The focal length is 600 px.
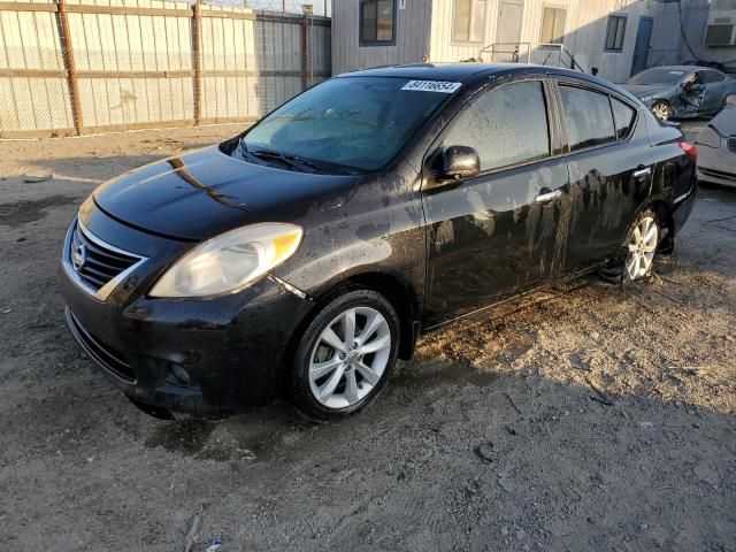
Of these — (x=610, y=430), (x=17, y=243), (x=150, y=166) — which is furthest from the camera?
(x=17, y=243)

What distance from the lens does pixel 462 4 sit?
570 inches

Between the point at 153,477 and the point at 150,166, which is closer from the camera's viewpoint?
the point at 153,477

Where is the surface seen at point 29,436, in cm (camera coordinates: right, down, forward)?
(-163, 77, 289)

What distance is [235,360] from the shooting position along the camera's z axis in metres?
2.60

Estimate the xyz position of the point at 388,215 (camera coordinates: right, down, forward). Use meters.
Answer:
(0.10, -0.30, 3.01)

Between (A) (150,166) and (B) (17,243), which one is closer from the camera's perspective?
(A) (150,166)

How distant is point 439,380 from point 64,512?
6.63 ft

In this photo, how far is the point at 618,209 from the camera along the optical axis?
4340mm

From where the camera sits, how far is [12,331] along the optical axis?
3.83 meters

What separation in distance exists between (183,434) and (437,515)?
1307mm

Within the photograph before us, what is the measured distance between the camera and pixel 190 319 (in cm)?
253

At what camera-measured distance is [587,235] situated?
4.15 m

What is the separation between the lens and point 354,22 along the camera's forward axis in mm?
15711

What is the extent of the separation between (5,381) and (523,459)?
9.18 feet

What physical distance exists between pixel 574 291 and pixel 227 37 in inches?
461

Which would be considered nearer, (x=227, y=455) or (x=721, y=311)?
(x=227, y=455)

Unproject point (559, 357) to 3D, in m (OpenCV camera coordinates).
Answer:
(1.23, 0.52, 3.84)

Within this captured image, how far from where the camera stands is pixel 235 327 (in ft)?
8.36

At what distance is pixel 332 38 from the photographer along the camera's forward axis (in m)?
16.4

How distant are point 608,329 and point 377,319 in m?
2.05

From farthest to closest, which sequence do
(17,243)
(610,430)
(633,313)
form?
1. (17,243)
2. (633,313)
3. (610,430)

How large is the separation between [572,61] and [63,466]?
17295 millimetres
